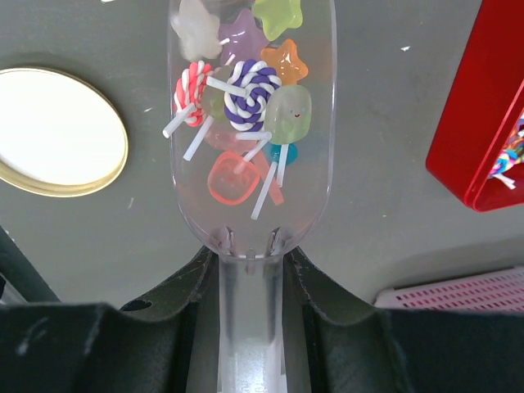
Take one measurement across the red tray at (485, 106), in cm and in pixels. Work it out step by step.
Real span ~ 14.2 cm
Edge pixels: (475, 22), (475, 210)
Apparent span = 210 - 22 = 188 px
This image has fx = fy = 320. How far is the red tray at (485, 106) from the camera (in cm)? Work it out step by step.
Distance from the camera = focal length * real span / apparent span = 320 * 14.2 / 188 = 24.2 cm
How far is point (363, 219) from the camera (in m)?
0.328
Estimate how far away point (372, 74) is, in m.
0.227
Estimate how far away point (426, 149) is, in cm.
28.6
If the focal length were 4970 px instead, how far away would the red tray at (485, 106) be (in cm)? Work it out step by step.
Distance from the camera = focal length * real span / apparent span = 4970 * 14.2 / 188 = 375.4 cm
